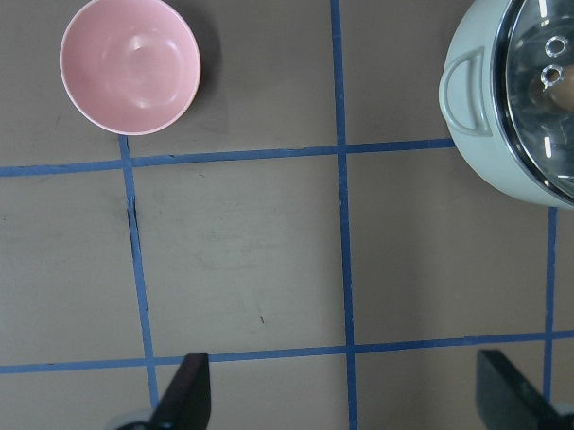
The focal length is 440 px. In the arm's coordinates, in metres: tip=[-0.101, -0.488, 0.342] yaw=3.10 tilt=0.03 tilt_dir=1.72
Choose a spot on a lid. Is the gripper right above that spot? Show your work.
Lid: pixel (551, 87)
Spot straight below the gripper: (314, 213)
Error right in the image ≈ 0.236 m
Error up in the image ≈ 0.134 m
Image right, in the arm's axes = (cos(yaw), sin(yaw)) = (cos(3.10), sin(3.10)) = (-0.999, 0.042)
Image up, in the arm's axes = (-sin(yaw), cos(yaw)) = (-0.042, -0.999)
Move = error right × image right + error up × image up = 0.236 × (-0.999, 0.042) + 0.134 × (-0.042, -0.999) = (-0.241, -0.124) m
New position = tip + move = (-0.101, -0.488) + (-0.241, -0.124) = (-0.342, -0.612) m
Length of the move = √((-0.241)² + (-0.124)²) = 0.271 m
Lined up (within 0.02 m)? 0.271 ≥ 0.02, so no
